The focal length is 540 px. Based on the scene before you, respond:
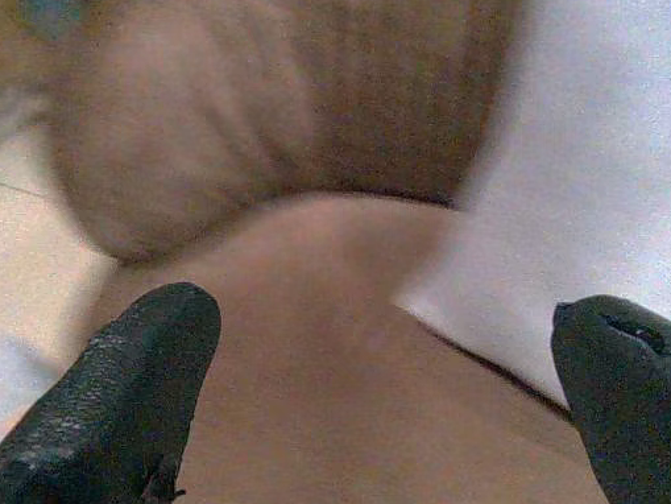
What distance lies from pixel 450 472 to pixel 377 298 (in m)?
0.192

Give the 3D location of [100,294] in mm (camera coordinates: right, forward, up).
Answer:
(-274, 624, -50)

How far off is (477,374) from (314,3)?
442 mm

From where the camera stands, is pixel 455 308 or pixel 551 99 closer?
pixel 551 99

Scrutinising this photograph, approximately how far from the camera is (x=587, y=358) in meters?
0.091

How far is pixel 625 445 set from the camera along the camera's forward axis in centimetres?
8.0

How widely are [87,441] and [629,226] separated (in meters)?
0.440

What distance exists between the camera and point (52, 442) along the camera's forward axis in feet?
0.195

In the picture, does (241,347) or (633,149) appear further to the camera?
(241,347)

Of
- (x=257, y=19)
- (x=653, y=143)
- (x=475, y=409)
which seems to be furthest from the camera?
(x=257, y=19)

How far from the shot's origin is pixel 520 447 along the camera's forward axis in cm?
45.8

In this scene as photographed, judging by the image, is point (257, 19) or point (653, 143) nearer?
point (653, 143)

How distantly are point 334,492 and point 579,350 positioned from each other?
39.6 cm

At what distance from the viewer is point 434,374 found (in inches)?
19.86

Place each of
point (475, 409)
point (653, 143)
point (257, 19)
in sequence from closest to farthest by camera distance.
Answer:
point (653, 143), point (475, 409), point (257, 19)

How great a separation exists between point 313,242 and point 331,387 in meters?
0.203

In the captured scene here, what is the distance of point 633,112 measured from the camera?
41.1 centimetres

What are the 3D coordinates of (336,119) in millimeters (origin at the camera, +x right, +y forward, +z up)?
(1, 681, 166)

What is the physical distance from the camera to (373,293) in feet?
1.884

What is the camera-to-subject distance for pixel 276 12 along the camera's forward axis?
0.619m

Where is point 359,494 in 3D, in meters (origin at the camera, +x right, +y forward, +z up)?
(0.020, 0.439, -0.202)

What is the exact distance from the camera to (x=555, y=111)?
443mm

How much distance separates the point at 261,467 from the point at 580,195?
351 millimetres
